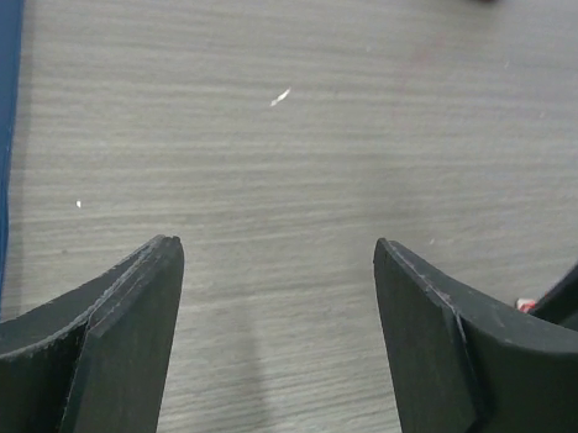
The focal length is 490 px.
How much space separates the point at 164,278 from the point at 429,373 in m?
0.072

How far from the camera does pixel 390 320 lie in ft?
0.429

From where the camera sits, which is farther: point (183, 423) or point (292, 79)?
point (292, 79)

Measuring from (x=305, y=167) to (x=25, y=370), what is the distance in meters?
0.268

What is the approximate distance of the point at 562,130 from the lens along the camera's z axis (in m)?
0.433

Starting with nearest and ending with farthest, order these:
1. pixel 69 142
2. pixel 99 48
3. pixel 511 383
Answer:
pixel 511 383
pixel 69 142
pixel 99 48

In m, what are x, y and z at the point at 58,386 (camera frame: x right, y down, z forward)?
(-0.033, 0.024, 0.071)

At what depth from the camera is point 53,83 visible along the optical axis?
0.294 m

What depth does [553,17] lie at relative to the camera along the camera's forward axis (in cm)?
54.5

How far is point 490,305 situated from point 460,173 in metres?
0.289

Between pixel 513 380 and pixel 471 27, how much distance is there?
0.491 meters

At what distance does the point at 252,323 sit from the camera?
0.841ft

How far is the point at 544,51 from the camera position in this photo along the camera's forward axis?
19.54 inches

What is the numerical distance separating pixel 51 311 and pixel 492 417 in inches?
3.09

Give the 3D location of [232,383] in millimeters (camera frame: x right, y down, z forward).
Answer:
(-27, 80, 238)

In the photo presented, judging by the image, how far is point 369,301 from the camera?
28.4cm

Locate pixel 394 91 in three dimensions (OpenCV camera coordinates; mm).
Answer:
(86, -101, 389)

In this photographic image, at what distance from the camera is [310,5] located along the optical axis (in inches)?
16.40

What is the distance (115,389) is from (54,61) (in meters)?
0.274

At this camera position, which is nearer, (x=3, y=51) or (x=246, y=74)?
(x=3, y=51)

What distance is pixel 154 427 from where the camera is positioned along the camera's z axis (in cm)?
12.2

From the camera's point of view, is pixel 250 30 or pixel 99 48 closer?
pixel 99 48

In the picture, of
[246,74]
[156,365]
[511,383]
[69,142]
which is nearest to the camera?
[511,383]
